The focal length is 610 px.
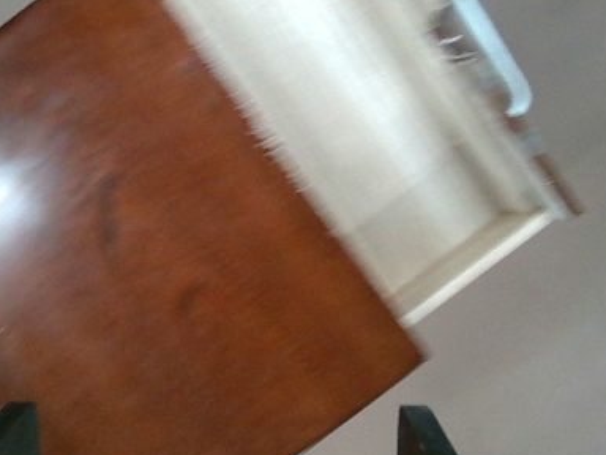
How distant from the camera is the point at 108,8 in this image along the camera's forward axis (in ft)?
1.193

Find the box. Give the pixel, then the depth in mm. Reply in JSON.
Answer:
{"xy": [127, 294], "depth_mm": 393}

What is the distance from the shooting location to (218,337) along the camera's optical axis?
0.408m

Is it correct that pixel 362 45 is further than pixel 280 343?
Yes

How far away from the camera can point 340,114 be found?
1.619ft

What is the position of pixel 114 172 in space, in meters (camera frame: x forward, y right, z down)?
(0.380, -0.120, -0.035)

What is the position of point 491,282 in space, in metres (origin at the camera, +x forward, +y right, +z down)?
(0.663, 0.197, 0.057)

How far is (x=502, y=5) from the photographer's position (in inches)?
24.43

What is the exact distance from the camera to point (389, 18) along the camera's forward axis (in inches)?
18.96

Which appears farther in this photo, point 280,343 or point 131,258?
point 280,343

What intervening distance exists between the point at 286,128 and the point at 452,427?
1.291 feet

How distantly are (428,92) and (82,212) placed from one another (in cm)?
28.7

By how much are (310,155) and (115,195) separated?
6.78 inches

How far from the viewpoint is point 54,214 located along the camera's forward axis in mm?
378

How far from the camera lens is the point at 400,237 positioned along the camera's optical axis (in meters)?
0.515

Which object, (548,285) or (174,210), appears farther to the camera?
(548,285)

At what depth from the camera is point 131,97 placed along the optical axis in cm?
37.4

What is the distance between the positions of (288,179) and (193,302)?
0.102m
